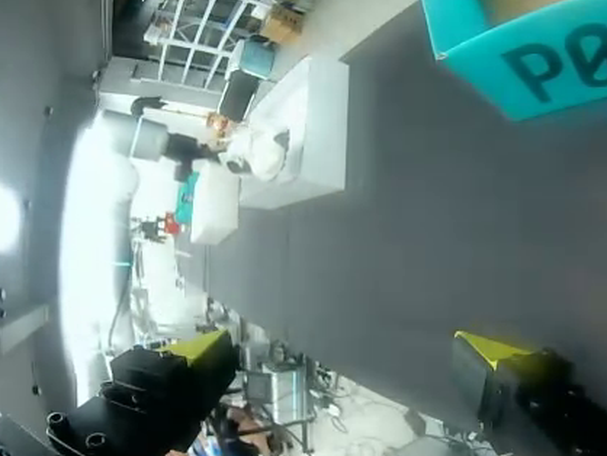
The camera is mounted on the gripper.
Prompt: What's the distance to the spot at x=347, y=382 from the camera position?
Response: 1688 millimeters.

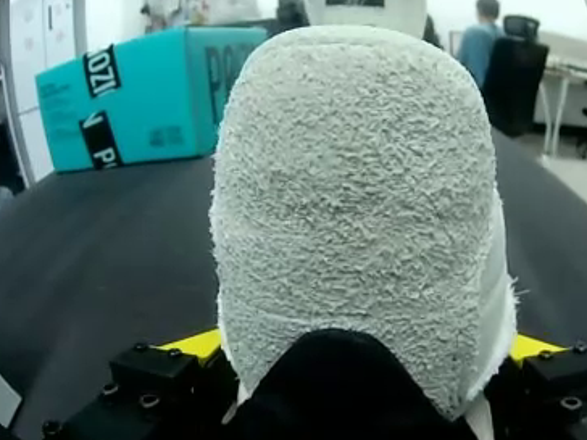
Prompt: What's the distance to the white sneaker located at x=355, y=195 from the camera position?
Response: 65 millimeters.

